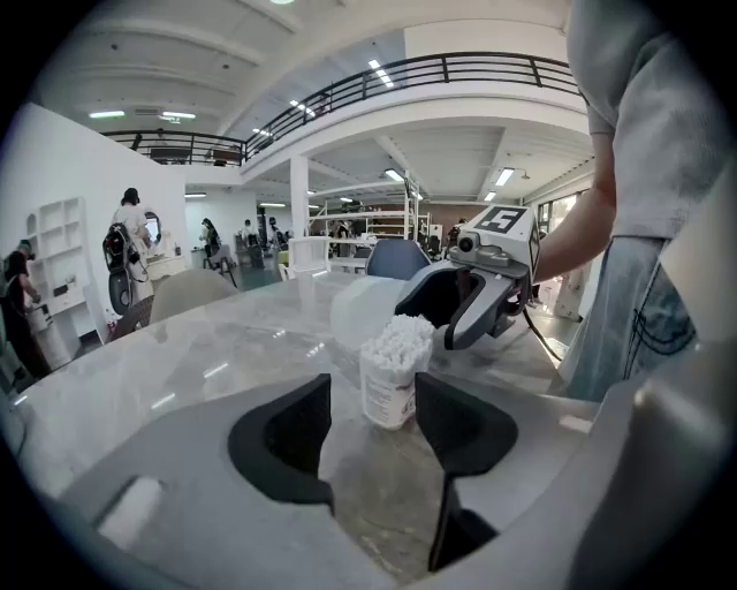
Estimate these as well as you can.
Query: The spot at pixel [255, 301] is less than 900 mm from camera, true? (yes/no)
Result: yes
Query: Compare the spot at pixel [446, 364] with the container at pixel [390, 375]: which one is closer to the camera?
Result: the container at pixel [390, 375]
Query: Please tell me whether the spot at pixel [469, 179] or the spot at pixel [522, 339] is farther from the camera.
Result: the spot at pixel [469, 179]
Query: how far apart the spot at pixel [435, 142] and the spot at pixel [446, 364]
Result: 3756 mm
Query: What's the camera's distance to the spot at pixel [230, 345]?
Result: 215 mm
